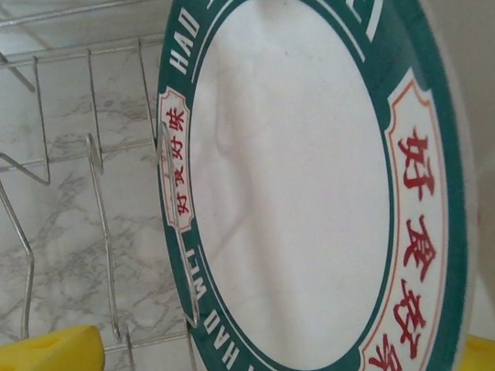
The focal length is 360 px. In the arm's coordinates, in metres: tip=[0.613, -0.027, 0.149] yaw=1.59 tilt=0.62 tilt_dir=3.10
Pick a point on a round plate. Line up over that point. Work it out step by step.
Round plate: pixel (317, 192)
Spot straight below the gripper: (255, 320)
Offset right in the picture ≈ 0.017 m
Offset up in the picture ≈ 0.041 m
Picture right, in the arm's axes = (cos(yaw), sin(yaw)) = (cos(1.59), sin(1.59)) = (-0.019, 1.000)
Picture up, in the arm's axes = (-sin(yaw), cos(yaw)) = (-1.000, -0.019)
Move = offset right × picture right + offset up × picture up = 0.017 × (-0.019, 1.000) + 0.041 × (-1.000, -0.019) = (-0.041, 0.016) m
New position = tip + move = (0.613, -0.027) + (-0.041, 0.016) = (0.572, -0.011) m
Length of the move = √((-0.041)² + 0.016²) = 0.044 m
Lined up before the move (within 0.02 m)? 0.044 ≥ 0.02, so no
